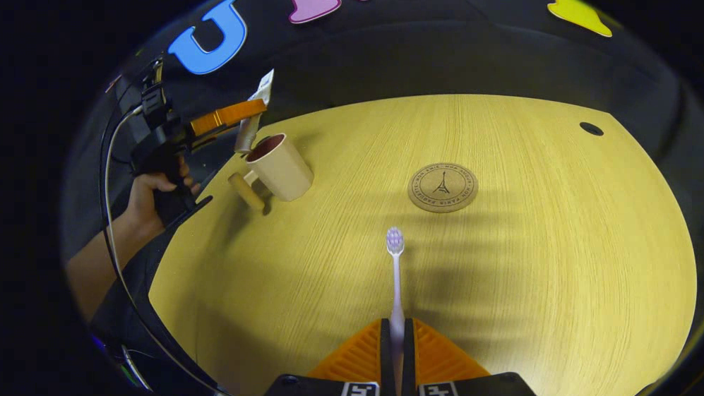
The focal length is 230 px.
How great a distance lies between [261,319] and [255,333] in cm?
2.6

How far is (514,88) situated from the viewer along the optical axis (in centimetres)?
36.0

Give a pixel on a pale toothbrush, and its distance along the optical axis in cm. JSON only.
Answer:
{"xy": [395, 251], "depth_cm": 16.6}

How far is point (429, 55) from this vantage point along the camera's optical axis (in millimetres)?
375

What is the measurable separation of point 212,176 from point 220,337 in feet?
2.601

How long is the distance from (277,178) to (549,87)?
599 millimetres

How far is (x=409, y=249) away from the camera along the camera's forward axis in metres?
0.238

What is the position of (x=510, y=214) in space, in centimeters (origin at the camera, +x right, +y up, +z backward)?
(18.2, -1.7, -21.7)

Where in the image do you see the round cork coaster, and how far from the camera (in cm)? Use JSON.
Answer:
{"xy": [443, 187], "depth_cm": 28.2}

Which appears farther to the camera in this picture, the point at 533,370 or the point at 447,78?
the point at 447,78

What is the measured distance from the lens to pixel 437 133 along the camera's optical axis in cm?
37.4

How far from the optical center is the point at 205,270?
34.7 centimetres

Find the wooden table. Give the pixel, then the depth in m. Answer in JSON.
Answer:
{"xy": [535, 261], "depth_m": 0.167}

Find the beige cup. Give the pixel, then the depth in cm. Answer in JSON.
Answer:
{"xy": [282, 168], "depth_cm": 33.6}

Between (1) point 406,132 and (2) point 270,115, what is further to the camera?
(2) point 270,115

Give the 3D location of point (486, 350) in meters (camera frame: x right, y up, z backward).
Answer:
(0.114, -0.152, -0.130)

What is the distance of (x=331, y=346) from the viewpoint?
0.187 metres

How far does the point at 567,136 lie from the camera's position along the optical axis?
0.255 metres

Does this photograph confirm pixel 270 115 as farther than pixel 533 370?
Yes

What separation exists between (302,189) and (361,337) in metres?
0.302

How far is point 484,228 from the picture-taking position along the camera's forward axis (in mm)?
219

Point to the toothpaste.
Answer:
[263,90]
